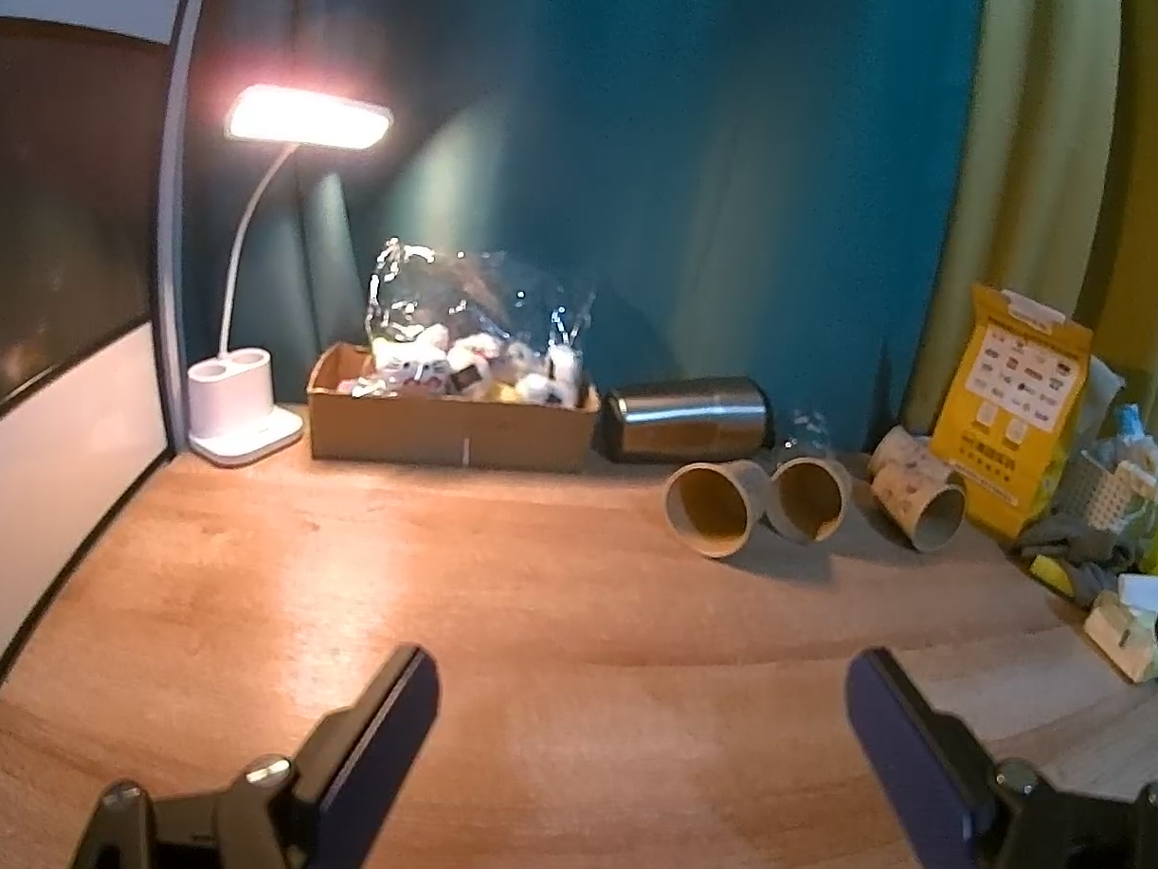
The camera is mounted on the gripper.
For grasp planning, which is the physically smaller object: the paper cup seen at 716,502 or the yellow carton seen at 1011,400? the paper cup
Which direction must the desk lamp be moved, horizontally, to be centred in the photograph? right
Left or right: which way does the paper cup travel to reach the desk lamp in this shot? left
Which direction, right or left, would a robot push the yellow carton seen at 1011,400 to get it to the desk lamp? left
